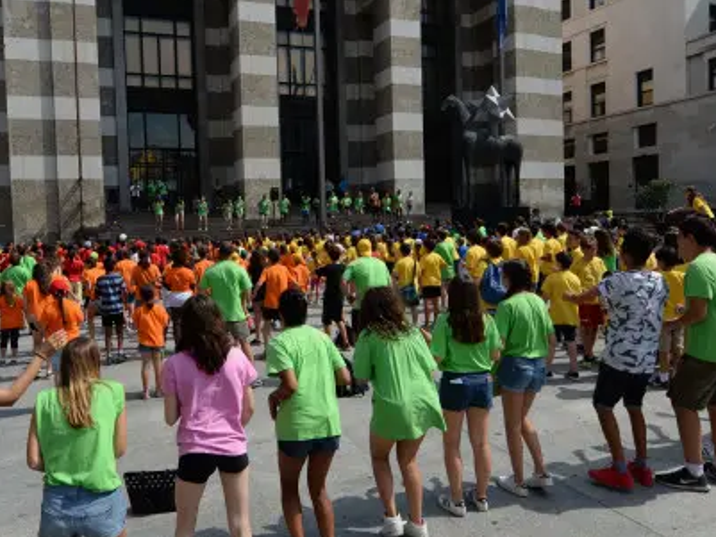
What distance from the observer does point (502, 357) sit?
4.89 metres

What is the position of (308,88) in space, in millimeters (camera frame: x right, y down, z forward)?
(-2834, -9954, 34010)

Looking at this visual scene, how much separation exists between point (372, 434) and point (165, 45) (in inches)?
1215

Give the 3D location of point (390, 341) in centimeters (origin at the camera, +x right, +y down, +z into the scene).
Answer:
(19, 47, 409)

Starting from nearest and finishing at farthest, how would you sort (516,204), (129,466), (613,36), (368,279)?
(129,466) < (368,279) < (516,204) < (613,36)

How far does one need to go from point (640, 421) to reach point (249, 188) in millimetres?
24134

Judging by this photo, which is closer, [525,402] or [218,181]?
[525,402]

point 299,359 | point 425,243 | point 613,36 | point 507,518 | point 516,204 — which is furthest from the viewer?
point 613,36

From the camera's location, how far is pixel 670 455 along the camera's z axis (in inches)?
232

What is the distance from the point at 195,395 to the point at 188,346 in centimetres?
26

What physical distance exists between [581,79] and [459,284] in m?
46.1

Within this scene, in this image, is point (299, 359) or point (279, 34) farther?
point (279, 34)

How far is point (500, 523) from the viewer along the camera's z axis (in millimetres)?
4619

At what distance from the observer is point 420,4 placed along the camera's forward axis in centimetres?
3412

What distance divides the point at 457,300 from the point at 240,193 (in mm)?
24409

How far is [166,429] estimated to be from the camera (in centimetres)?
659

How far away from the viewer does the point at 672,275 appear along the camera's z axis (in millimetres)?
7063

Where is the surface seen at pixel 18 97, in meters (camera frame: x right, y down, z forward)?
(-13.67, -6.90, 23.99)

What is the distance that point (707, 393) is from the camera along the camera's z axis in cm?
503

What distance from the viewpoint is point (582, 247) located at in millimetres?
8514

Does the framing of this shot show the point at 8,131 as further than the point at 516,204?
No

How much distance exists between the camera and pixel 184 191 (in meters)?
31.4

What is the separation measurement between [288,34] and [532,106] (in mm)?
13706
